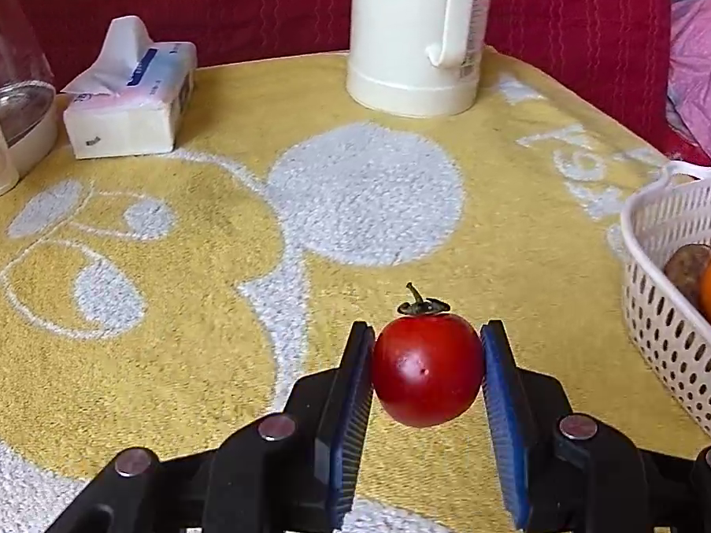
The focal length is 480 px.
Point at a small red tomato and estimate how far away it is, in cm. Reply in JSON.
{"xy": [429, 354], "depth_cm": 10.6}
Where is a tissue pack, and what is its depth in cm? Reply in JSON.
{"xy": [127, 105], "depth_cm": 30.4}
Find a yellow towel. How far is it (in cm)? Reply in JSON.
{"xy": [333, 191], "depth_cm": 30.9}
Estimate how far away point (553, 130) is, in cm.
42.0
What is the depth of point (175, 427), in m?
0.174
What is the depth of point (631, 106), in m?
1.140
